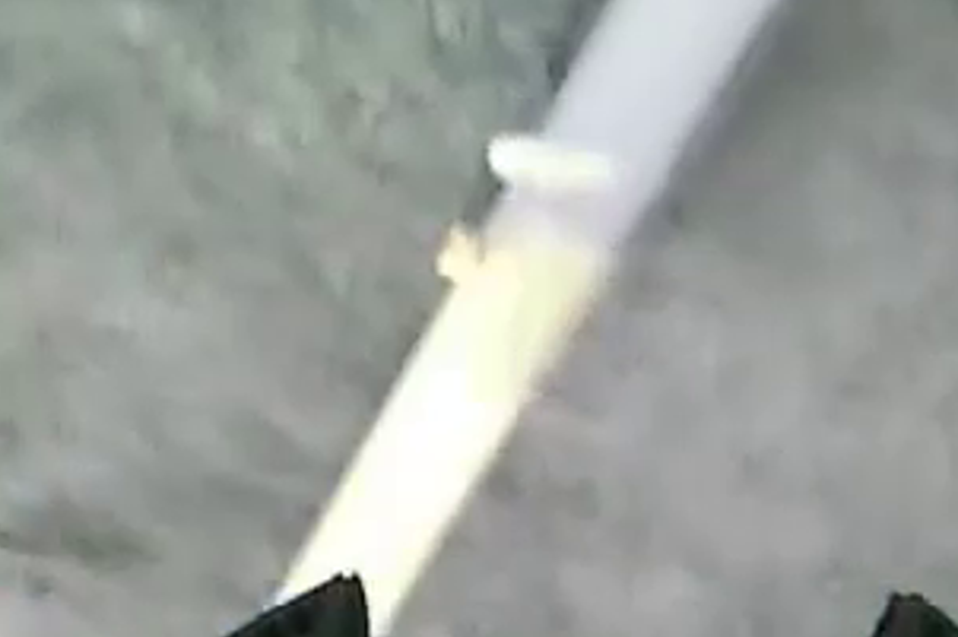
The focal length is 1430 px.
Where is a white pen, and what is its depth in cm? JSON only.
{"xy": [674, 58], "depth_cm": 13.7}
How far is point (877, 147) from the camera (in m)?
0.140
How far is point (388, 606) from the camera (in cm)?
17.0
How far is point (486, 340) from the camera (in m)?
0.150
